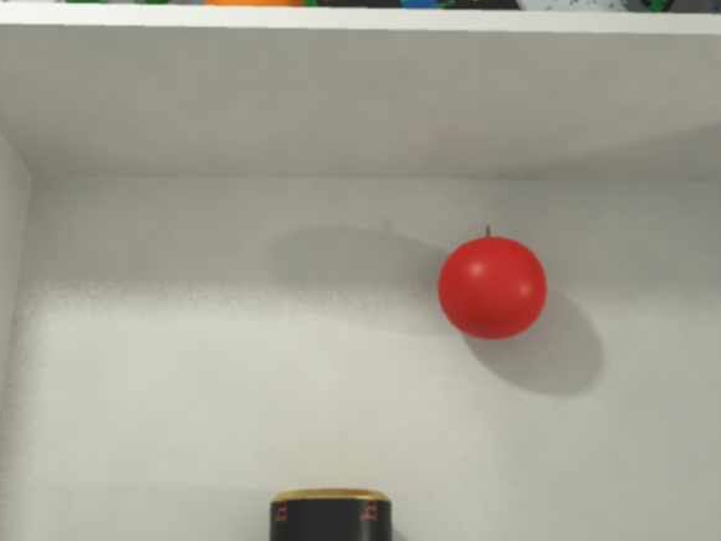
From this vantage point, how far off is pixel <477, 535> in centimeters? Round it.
Close to 51 centimeters.
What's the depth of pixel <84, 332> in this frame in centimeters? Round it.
54 centimeters, roughly.
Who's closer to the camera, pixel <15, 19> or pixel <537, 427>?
Pixel <15, 19> is closer.
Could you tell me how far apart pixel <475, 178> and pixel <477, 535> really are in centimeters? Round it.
23 centimeters
